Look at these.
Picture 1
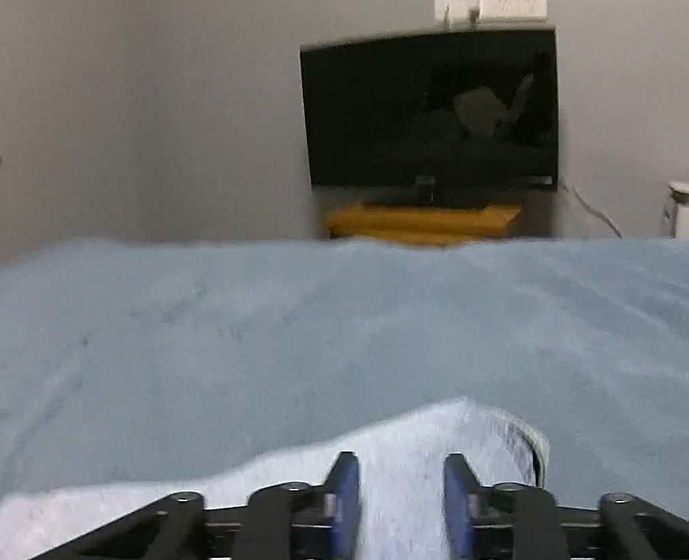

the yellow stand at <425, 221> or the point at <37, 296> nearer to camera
point at <37, 296>
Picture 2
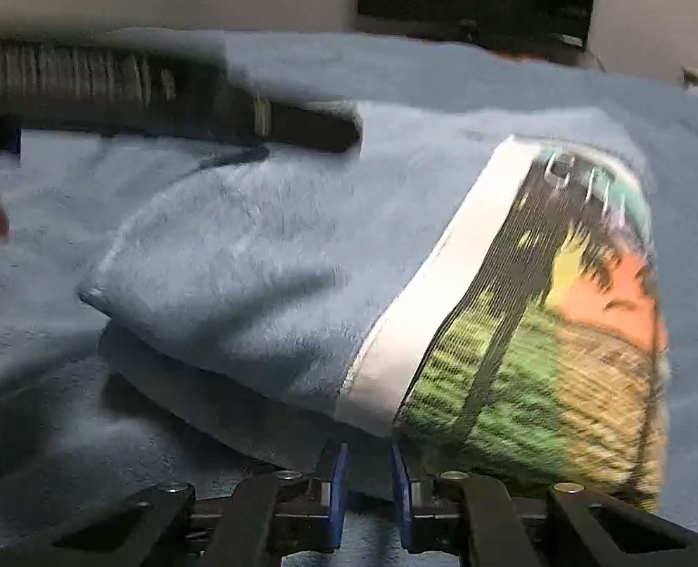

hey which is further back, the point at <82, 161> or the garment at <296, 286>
point at <82, 161>
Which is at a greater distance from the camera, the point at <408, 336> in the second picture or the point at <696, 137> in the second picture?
point at <696, 137> in the second picture
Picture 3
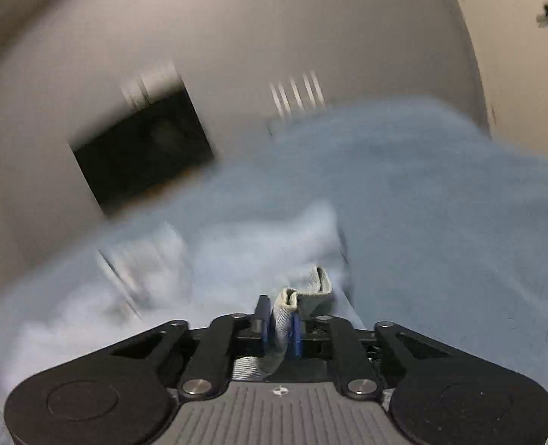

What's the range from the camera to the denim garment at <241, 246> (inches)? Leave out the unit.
15.4
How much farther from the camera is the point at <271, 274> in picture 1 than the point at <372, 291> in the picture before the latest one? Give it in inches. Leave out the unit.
16.5
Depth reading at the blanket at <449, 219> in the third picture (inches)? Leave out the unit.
10.7
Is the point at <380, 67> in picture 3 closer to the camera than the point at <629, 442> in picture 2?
no
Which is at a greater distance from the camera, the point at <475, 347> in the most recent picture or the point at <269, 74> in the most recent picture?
point at <269, 74> in the most recent picture
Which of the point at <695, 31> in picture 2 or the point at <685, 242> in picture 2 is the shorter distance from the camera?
point at <685, 242> in picture 2
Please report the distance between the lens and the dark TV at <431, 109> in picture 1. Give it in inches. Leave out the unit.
56.0
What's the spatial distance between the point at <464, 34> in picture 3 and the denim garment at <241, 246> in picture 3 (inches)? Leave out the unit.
102.1
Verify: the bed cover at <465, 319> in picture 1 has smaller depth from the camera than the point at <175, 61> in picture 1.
yes
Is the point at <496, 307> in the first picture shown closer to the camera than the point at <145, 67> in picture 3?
yes
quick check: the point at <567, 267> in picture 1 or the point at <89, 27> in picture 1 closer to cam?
point at <567, 267> in picture 1
